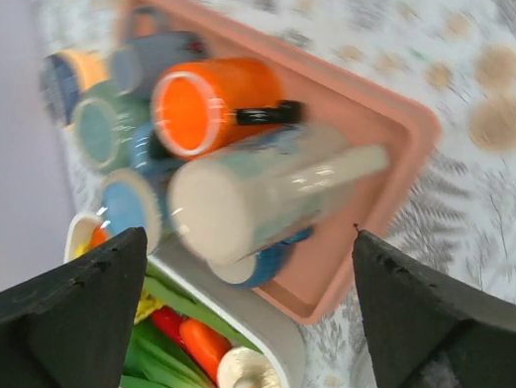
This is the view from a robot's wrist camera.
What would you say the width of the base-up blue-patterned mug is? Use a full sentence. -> The span of the base-up blue-patterned mug from edge to edge is 0.08 meters.
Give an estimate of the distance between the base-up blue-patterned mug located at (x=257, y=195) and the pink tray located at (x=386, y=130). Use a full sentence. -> A straight line from the base-up blue-patterned mug to the pink tray would be 0.14 meters long.
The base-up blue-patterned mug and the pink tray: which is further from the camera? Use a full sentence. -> In terms of distance to the camera, between the base-up blue-patterned mug and the pink tray the larger belongs to the pink tray.
